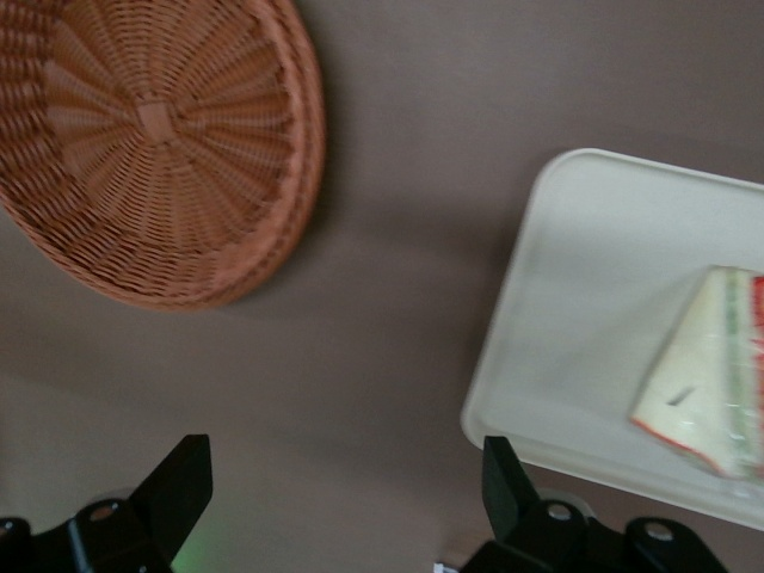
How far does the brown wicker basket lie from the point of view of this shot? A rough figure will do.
around 37 cm
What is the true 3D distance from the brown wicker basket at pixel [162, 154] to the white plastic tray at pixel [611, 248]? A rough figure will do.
around 36 cm
